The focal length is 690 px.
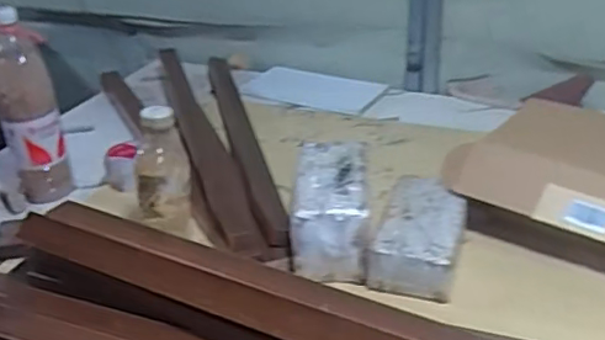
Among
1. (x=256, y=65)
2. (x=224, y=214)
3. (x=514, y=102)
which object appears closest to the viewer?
(x=224, y=214)

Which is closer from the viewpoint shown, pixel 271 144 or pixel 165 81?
pixel 271 144

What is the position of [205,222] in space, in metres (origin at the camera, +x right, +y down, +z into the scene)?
(-0.144, 0.078, 1.012)

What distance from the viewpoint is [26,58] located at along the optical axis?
1067 millimetres

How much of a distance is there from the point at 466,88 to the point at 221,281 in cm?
87.0

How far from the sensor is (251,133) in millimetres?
1201

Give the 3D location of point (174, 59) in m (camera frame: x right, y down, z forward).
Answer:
(-0.280, -0.241, 1.498)

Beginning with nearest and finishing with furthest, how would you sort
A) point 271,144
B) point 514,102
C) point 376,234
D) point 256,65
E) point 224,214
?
point 376,234, point 224,214, point 271,144, point 514,102, point 256,65

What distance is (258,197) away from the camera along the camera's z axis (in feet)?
3.157

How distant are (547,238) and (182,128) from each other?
26.94 inches

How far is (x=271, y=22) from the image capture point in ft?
5.016

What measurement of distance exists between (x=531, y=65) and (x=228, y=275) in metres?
0.892

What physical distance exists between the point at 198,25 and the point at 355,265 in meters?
0.904

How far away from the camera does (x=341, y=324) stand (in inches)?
25.29

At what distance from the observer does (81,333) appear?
2.375 feet

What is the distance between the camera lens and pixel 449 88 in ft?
4.667

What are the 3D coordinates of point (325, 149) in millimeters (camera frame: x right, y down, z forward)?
(33, -29, 981)

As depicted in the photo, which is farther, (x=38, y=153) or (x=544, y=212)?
(x=38, y=153)

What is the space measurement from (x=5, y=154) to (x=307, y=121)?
1.724 ft

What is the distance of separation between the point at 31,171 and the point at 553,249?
0.779 m

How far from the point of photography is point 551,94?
137.1 cm

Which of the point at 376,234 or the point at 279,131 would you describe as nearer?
the point at 376,234

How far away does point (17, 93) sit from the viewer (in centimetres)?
103.1
